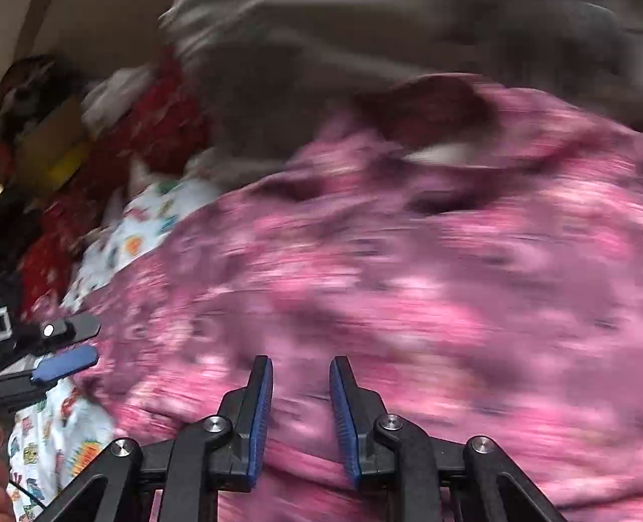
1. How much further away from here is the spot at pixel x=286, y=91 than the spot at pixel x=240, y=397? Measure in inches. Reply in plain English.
Relative to the spot at pixel x=240, y=397, the spot at pixel x=286, y=91 is further back by 4.3 in.
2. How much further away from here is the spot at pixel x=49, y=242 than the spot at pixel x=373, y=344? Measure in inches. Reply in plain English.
Relative to the spot at pixel x=373, y=344, the spot at pixel x=49, y=242 is further back by 18.7 in.
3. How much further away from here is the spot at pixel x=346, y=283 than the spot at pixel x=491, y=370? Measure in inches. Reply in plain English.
Relative to the spot at pixel x=491, y=370, the spot at pixel x=346, y=283 is further back by 1.9 in.
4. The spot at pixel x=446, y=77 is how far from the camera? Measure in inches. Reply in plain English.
The spot at pixel x=446, y=77 sits 5.3 in from the camera.
